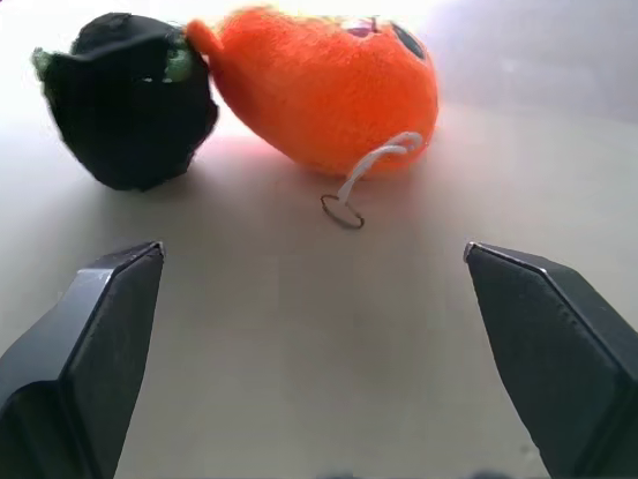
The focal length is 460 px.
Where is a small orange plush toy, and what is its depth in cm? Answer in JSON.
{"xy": [320, 88], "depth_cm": 15.6}
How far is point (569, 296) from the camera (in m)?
0.073
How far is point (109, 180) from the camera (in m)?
0.171
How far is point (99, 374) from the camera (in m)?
0.068
